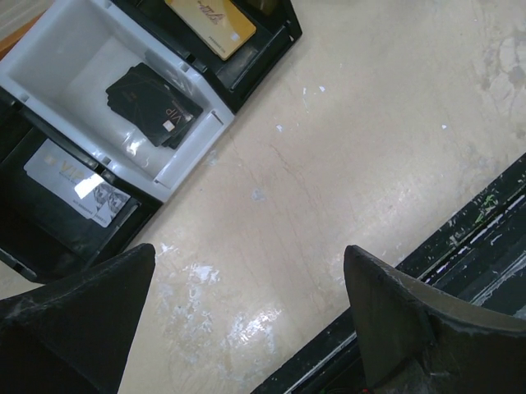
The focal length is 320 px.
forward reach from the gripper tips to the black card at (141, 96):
247 mm
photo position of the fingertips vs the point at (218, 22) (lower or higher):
lower
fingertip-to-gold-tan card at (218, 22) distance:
317 mm
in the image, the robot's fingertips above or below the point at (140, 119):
below
